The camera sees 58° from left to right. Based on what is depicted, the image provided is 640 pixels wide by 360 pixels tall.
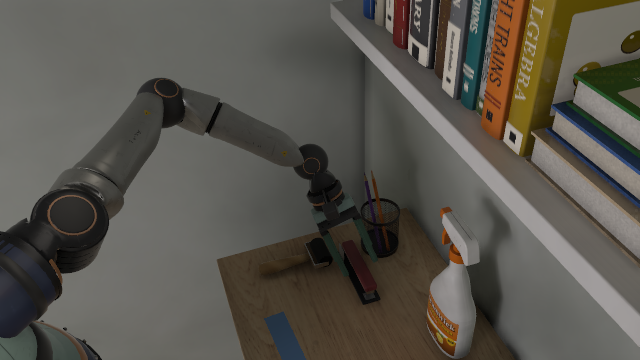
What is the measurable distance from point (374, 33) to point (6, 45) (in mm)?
783

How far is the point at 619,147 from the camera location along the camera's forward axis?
39.1 cm

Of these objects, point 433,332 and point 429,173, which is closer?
point 433,332

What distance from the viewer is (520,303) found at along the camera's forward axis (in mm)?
954

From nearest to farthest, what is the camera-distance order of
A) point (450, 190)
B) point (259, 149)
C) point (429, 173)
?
1. point (259, 149)
2. point (450, 190)
3. point (429, 173)

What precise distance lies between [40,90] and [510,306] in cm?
99.2

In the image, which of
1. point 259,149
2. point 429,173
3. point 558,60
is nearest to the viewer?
point 558,60

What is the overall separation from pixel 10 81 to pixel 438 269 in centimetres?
93.4

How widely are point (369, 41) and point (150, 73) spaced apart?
27.42 inches

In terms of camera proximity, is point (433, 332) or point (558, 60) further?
point (433, 332)

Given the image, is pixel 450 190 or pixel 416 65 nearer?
pixel 416 65

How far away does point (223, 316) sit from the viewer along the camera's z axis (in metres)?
1.736

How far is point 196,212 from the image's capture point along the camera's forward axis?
147.3cm

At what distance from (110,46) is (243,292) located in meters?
0.563

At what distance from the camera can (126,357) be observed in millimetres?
1701

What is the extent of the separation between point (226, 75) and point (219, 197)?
340 mm

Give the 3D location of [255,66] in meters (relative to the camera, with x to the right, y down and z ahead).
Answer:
(-0.145, -0.254, 1.289)

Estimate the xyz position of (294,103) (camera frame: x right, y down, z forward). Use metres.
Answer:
(-0.061, -0.183, 1.380)

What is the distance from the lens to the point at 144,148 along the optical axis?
2.984ft

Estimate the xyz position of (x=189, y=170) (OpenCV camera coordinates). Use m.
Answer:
(-0.316, -0.023, 1.392)

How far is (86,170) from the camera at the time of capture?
0.819 metres

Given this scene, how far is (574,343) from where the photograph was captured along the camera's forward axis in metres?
0.835

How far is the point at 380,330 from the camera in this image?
3.513 feet
